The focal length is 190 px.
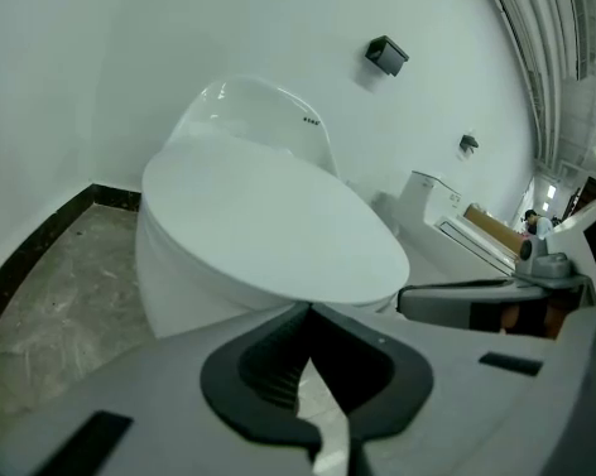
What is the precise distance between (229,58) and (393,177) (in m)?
1.07

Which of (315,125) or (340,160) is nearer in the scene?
(315,125)

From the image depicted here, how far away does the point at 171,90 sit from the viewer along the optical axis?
517mm

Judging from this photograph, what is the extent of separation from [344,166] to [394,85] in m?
0.54

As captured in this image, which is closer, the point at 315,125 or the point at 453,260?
the point at 315,125

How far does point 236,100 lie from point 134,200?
648 millimetres

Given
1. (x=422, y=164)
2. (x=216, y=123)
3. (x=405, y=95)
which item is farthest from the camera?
(x=422, y=164)

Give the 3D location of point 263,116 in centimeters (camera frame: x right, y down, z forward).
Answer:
(-9.6, -31.6, 43.8)

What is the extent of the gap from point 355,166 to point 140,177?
3.358 ft

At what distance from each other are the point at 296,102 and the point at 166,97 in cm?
52.3

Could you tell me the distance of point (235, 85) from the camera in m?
0.38

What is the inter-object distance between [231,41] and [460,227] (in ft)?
4.10

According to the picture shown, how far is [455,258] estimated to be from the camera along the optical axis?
74.0 cm

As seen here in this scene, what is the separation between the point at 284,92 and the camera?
0.43m

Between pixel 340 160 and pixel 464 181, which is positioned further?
pixel 464 181

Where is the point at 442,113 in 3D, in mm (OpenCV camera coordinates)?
(986, -828, 923)

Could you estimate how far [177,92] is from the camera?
1.739 feet

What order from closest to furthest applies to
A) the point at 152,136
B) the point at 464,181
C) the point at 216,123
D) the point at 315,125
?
the point at 216,123 < the point at 315,125 < the point at 152,136 < the point at 464,181

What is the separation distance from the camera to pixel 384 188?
1094 millimetres

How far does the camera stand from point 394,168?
1037 mm

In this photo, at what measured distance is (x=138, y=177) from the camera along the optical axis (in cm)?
64.9

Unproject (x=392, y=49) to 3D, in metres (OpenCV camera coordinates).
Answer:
(0.414, -0.827, 0.546)

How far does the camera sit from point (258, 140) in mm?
455
